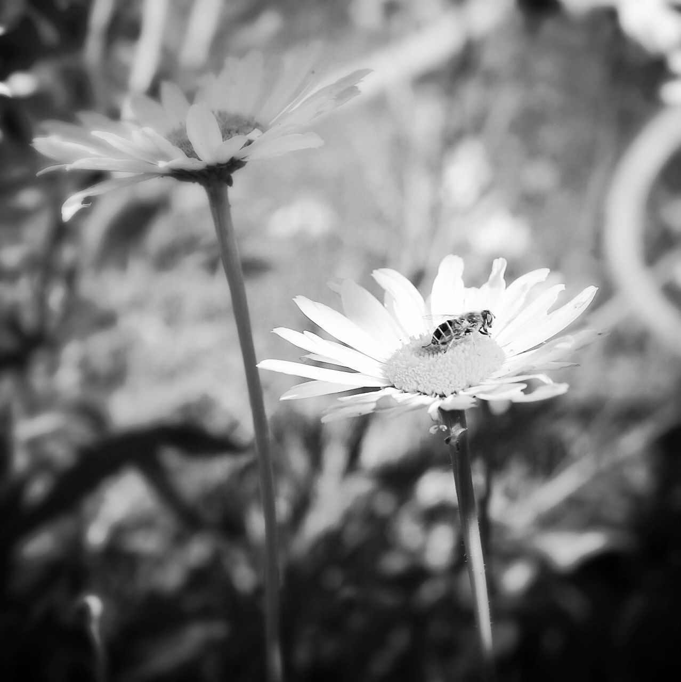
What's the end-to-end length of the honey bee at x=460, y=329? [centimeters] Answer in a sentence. End to end, the honey bee at x=460, y=329 spans about 1.3 cm.
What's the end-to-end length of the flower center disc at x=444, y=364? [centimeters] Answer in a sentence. The real-world length of the flower center disc at x=444, y=364 comes to approximately 2.0 cm.
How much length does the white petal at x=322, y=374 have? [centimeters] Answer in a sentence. The maximum extent of the white petal at x=322, y=374 is roughly 2.1 cm.
